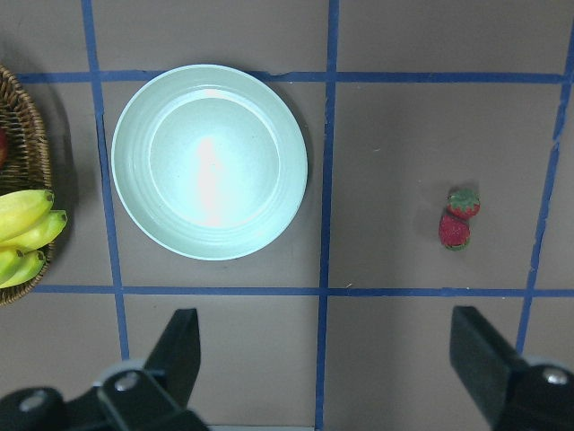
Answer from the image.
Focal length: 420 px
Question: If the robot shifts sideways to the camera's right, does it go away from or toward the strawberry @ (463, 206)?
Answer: Toward

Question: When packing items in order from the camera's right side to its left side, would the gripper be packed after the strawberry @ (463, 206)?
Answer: Yes

